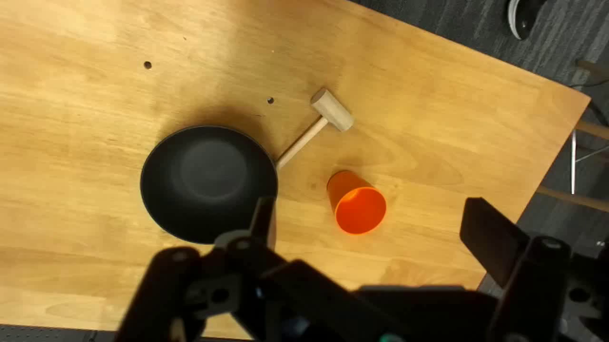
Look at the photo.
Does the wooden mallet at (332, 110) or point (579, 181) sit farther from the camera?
Point (579, 181)
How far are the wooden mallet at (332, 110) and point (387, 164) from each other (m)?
0.147 m
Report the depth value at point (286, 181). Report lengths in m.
0.542 m
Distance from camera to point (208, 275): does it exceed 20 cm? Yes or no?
No
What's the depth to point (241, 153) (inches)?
19.7 in
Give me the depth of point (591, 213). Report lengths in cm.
178.7 cm
